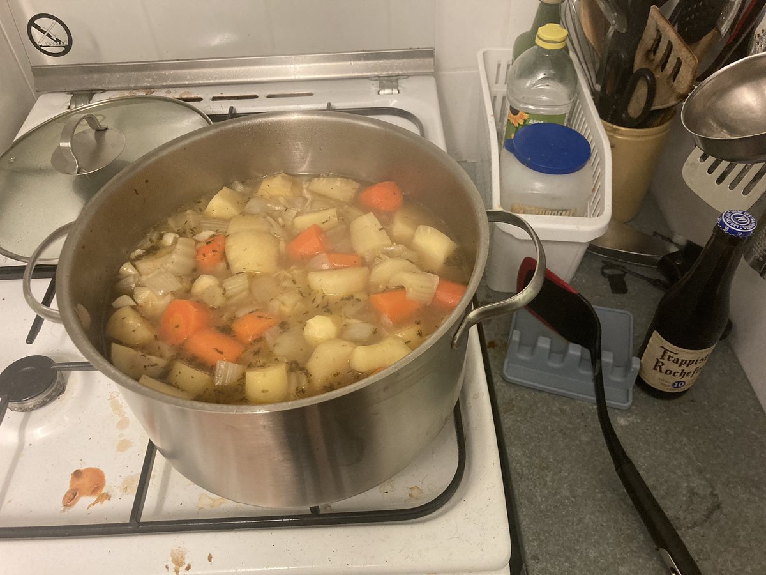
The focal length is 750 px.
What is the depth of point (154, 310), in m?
0.670
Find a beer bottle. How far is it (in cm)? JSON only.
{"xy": [693, 312], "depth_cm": 69.2}
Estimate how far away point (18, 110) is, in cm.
92.5
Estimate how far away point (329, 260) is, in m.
0.698
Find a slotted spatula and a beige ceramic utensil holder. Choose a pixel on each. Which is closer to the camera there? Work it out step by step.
Slotted spatula: at (666, 61), depth ≈ 73.9 cm
Beige ceramic utensil holder: at (632, 165), depth ≈ 81.9 cm
Compare the depths: 73.9 < 81.9
Closer to the camera: slotted spatula
